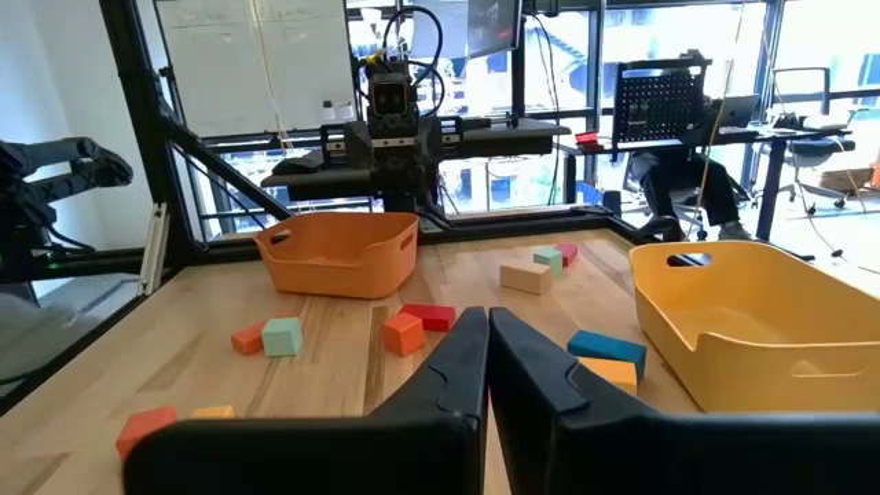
### To line the red block seen at (154, 418) up horizontally with the blue block seen at (591, 344) in the image, which way should it not slide, right or left?
[A] right
[B] left
[B]

### On a mirror-reversed display of this view, which side of the blue block seen at (591, 344) would the red block seen at (154, 418) show up on, left or right?
[A] left
[B] right
[B]

